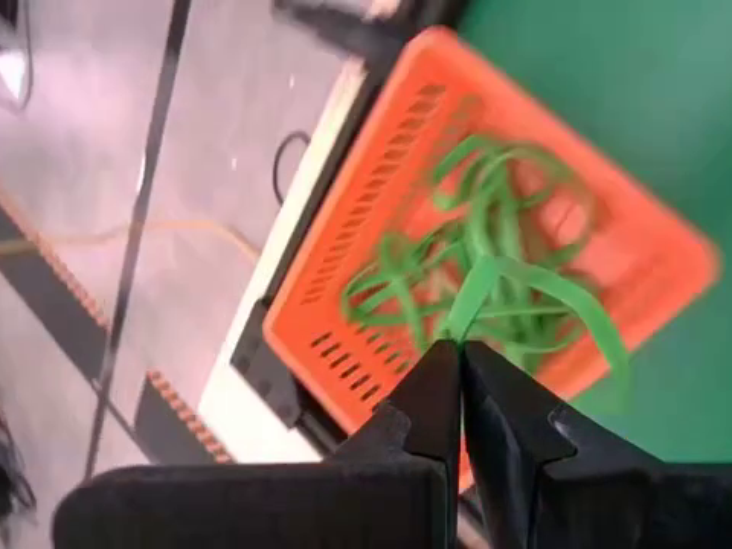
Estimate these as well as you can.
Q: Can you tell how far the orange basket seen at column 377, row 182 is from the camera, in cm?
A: 19.9 cm.
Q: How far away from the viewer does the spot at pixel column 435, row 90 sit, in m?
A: 0.175 m.
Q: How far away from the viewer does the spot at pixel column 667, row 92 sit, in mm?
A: 163 mm.
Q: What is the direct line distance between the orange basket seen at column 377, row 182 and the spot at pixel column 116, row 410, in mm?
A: 2705 mm.
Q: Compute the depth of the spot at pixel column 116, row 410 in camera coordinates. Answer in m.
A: 2.513 m.
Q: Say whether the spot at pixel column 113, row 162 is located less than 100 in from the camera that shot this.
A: Yes.
